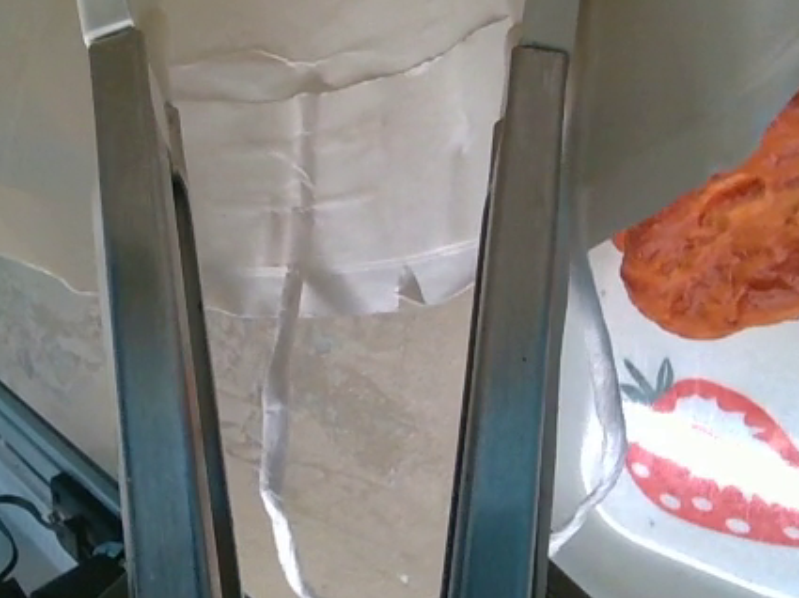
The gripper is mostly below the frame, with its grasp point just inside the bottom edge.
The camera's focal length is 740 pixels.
The loop handle at (279,454) right of the gripper? Answer: no
Depth estimate for the loop handle at (279,454), please. Report lengths in cm. Digits only. Answer: 34.4
